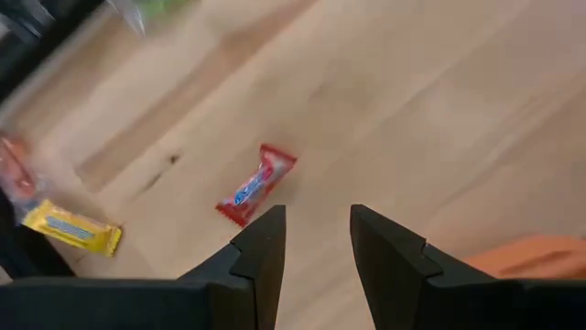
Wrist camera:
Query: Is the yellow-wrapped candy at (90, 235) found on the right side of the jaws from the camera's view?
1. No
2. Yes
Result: 1
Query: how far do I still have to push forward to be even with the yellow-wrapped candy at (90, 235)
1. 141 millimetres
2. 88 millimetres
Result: 2
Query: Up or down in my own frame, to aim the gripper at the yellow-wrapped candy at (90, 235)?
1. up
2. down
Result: 2
